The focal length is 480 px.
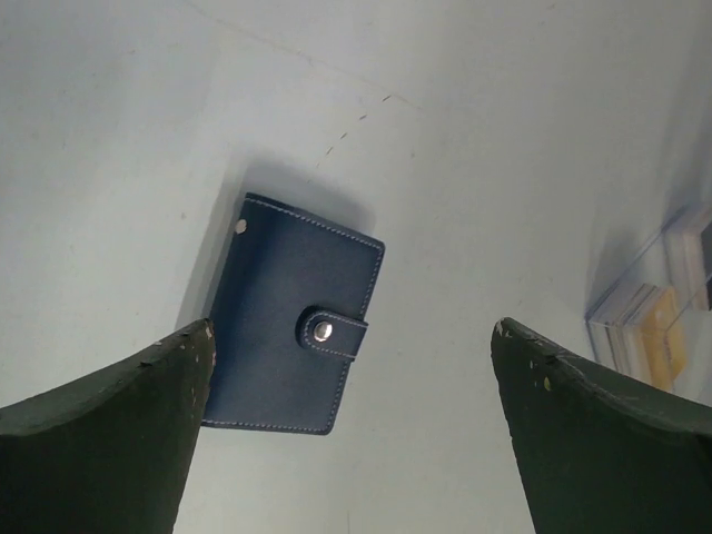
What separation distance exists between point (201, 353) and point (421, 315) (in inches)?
6.97

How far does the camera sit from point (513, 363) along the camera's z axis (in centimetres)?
12.6

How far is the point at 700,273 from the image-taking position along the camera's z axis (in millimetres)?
438

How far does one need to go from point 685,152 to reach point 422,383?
0.363 m

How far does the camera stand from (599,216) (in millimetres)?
384

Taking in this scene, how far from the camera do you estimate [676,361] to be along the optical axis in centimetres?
40.6

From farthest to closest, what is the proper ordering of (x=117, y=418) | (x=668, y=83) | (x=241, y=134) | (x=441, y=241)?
(x=668, y=83)
(x=441, y=241)
(x=241, y=134)
(x=117, y=418)

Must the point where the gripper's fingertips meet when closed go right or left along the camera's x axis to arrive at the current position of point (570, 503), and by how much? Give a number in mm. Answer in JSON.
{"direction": "right", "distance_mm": 44}

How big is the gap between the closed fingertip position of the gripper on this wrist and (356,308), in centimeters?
9.6

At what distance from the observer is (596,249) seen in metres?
0.390

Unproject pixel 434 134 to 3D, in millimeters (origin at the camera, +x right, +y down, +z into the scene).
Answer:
(46, -77, 278)

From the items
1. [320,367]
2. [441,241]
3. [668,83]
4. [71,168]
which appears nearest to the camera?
[71,168]

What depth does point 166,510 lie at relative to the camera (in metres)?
0.111

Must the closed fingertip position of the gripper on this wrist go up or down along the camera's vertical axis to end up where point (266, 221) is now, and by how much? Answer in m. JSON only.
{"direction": "up", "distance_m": 0.039}

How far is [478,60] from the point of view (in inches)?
11.44

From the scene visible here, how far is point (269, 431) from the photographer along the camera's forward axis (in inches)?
8.99

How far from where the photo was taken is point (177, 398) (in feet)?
0.384

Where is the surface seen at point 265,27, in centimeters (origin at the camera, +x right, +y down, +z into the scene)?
(-4.1, -10.8, 21.5)

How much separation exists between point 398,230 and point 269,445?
0.441 feet

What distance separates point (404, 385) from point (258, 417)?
0.336ft

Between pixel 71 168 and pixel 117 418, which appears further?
pixel 71 168

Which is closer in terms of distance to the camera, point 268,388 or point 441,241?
point 268,388

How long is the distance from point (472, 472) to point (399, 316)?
142 mm

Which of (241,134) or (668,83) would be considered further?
(668,83)

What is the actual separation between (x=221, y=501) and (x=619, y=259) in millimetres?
363

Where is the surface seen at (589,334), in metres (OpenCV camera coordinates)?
(0.196, 0.057, 0.400)

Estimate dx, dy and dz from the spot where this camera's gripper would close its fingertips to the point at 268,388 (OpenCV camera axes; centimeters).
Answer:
(-3.9, 3.7, 7.3)
